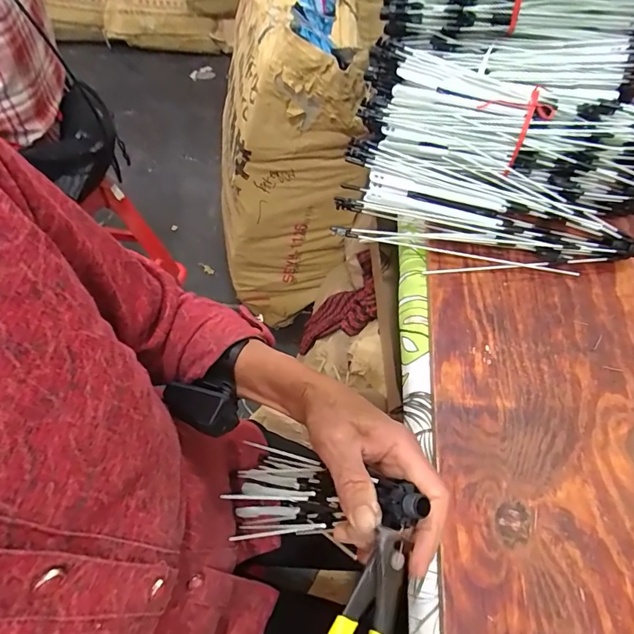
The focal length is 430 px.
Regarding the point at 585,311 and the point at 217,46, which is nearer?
the point at 585,311

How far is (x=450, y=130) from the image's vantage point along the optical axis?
451 mm

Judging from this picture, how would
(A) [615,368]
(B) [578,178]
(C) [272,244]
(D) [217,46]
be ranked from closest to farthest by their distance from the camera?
(A) [615,368], (B) [578,178], (C) [272,244], (D) [217,46]

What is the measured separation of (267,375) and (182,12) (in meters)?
2.462

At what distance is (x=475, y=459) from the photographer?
1.142 feet

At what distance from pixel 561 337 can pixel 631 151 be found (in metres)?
0.205

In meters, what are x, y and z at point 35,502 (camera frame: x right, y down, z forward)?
(-0.118, 0.078, 0.191)

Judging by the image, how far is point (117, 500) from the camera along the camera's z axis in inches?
9.25

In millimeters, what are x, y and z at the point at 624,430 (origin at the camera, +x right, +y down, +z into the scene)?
(273, 101, 356)

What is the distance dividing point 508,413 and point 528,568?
0.394 ft

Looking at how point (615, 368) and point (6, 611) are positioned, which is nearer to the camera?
point (6, 611)

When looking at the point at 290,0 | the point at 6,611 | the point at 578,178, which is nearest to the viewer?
the point at 6,611

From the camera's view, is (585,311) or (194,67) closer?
(585,311)

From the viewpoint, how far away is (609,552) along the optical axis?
0.308 m

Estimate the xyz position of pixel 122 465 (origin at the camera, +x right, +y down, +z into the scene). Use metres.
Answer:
(-0.102, 0.079, 0.237)

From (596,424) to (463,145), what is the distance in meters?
0.307

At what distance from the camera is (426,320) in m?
0.435

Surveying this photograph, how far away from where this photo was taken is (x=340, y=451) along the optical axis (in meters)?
0.272

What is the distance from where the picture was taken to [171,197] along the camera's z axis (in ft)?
5.703

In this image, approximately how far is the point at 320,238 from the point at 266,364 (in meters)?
0.759

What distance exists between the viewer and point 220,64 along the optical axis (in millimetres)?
2248

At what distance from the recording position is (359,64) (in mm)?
695

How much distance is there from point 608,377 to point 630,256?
0.149 metres
